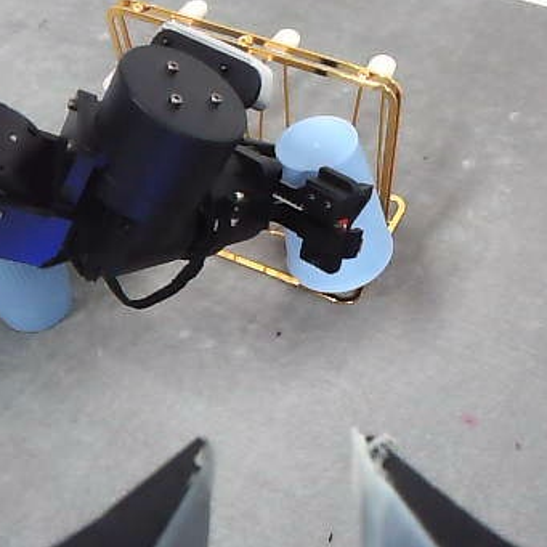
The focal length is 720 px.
- Is the target, the pale blue ribbed plastic cup at (316, 141), left or right of where the fingers are? Answer in JSON.
- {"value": "right"}
- In gripper-forward terms, how far away is the pale blue ribbed plastic cup at (316, 141) from the tips (mm)? Roughly is fine. Answer in JSON.
- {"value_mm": 368}
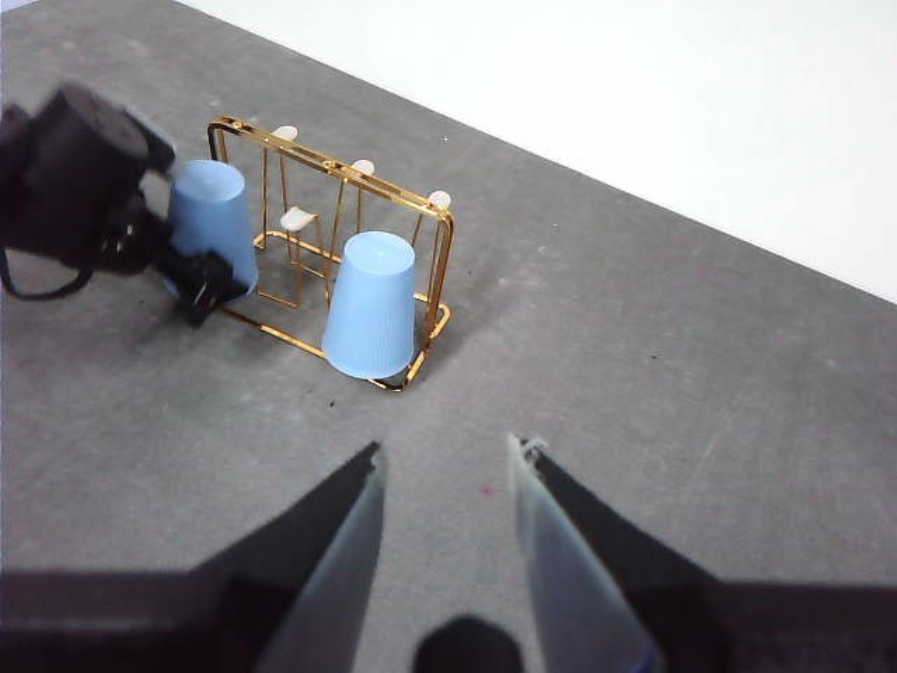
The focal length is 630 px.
- Is the target, the pale blue ribbed plastic cup at (369, 335), left or right of where the fingers are? Answer in JSON.
- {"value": "left"}
- In gripper-forward terms, how far away is the pale blue ribbed plastic cup at (369, 335) from the tips (mm)? Roughly is fine. Answer in JSON.
- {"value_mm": 375}
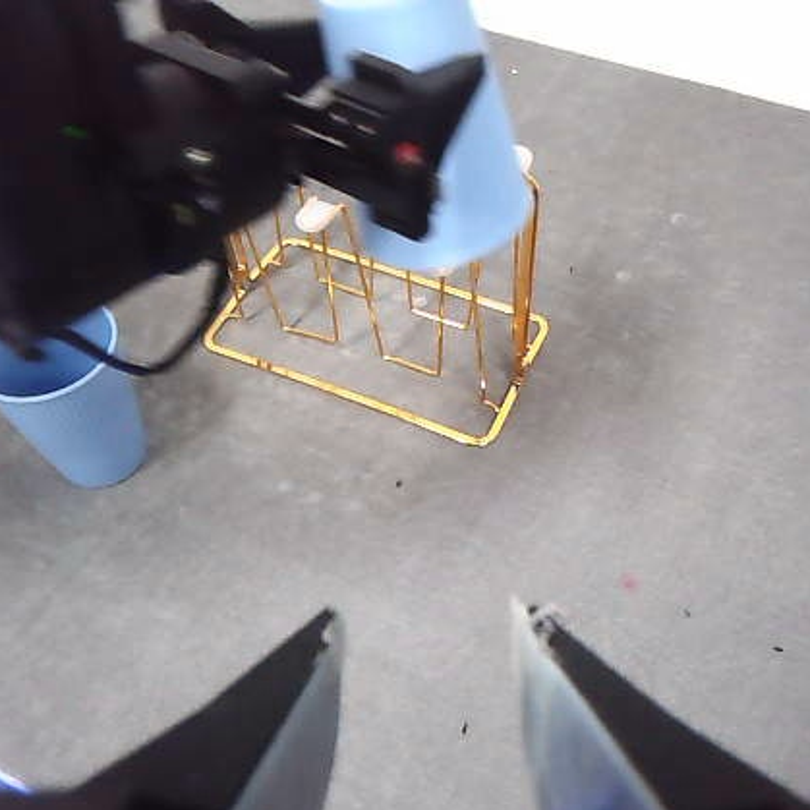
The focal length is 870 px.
- Is the target, the pale blue ribbed plastic cup at (64, 401), left or right of where the fingers are? Answer in JSON.
- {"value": "left"}
- In gripper-forward terms, how far away is the pale blue ribbed plastic cup at (64, 401) from the tips (mm)? Roughly is fine. Answer in JSON.
- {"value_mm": 353}
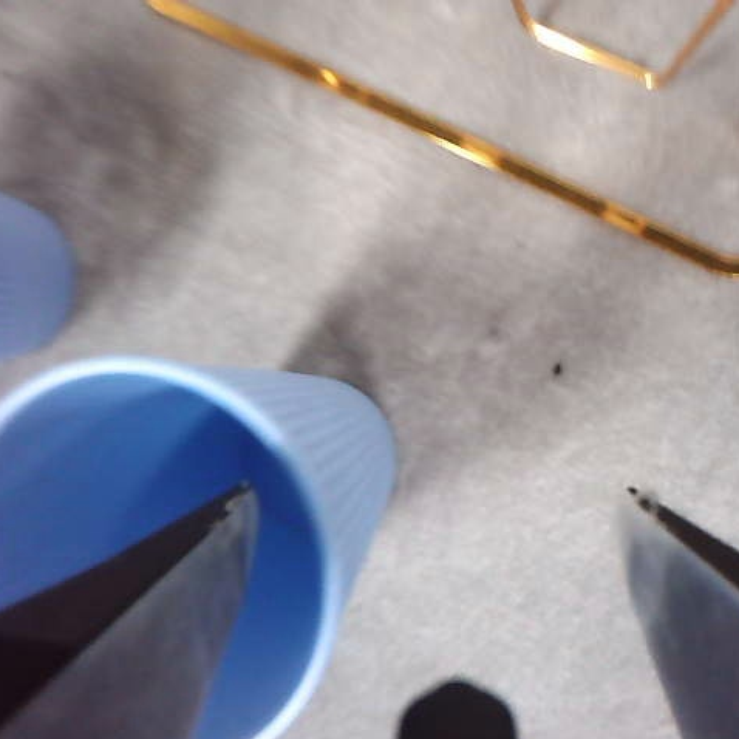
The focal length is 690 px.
- Is the target, the pale blue ribbed plastic cup at (8, 263), left or right of where the fingers are? Answer in JSON.
- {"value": "left"}
- In gripper-forward terms, how far away is the pale blue ribbed plastic cup at (8, 263) from the tips (mm)? Roughly is fine. Answer in JSON.
- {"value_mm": 105}
